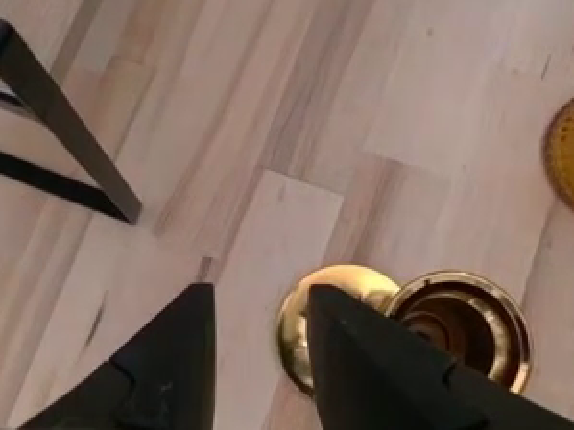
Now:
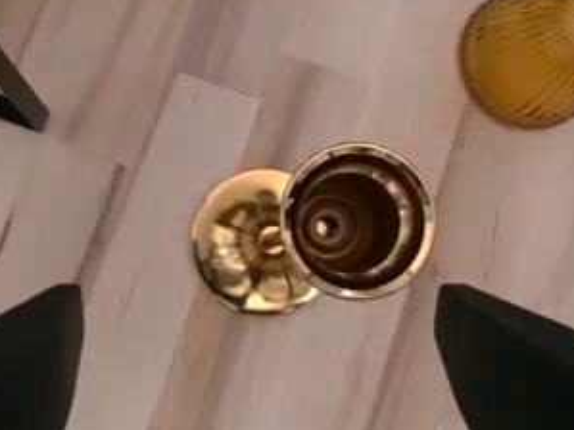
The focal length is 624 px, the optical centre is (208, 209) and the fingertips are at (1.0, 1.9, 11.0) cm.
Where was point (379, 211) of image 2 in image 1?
[472, 332]
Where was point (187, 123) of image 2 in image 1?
[272, 218]
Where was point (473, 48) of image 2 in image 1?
[558, 147]
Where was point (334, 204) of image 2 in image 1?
[428, 321]
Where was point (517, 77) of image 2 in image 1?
out of view
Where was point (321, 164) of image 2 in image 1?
[420, 289]
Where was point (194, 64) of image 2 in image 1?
[280, 161]
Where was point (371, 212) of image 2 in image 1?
[464, 332]
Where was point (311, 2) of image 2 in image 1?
[393, 102]
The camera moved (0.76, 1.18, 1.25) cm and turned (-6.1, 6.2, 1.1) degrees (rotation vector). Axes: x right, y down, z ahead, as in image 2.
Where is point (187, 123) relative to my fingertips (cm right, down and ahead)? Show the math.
Match in image 1: (272, 218)
Lens distortion: small
Corrected for the turn = (272, 218) rotated by (6.1, -6.2, -1.1) degrees = (204, 151)
Disparity in y = 151 - 123 = 28 px
Pixels from centre = 151 - 209 = -58 px
Depth = (focal length * move down - pixels from centre * move ahead) / disparity = (624 * 1.18 - (-58) * 1.25) / 28 = (736.32 - (-72.5)) / 28 = 808.82 / 28 = 28.9 cm
Right of the camera = (x - centre x) * depth / focal length = (187 - 208) * 28.9 / 624 = -1.0 cm
Down from the camera = (y - centre y) * depth / focal length = (123 - 209) * 28.9 / 624 = -4.0 cm
From the fingertips = (right, down, depth) - fingertips = (-1.0, -4.0, 28.9) - (1.0, 1.9, 11.0) = (-2.0, -5.9, 17.9) cm
If I closed now, would that point be between the fingertips? no
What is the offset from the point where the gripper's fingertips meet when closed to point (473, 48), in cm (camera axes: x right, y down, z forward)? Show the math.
Match in image 1: (558, 147)
Lens distortion: small
Corrected for the turn = (558, 147) rotated by (6.1, -6.2, -1.1) degrees = (477, 78)
Disparity in y = 78 - 48 = 30 px
Pixels from centre = 78 - 209 = -131 px
Depth = (focal length * move down - pixels from centre * move ahead) / disparity = (624 * 1.18 - (-131) * 1.25) / 30 = (736.32 - (-163.75)) / 30 = 900.07 / 30 = 30.0 cm
Right of the camera = (x - centre x) * depth / focal length = (473 - 208) * 30.0 / 624 = 12.7 cm
Down from the camera = (y - centre y) * depth / focal length = (48 - 209) * 30.0 / 624 = -7.7 cm
From the fingertips = (right, down, depth) - fingertips = (12.7, -7.7, 30.0) - (1.0, 1.9, 11.0) = (11.7, -9.6, 19.0) cm
If I closed now, would that point be between the fingertips? no
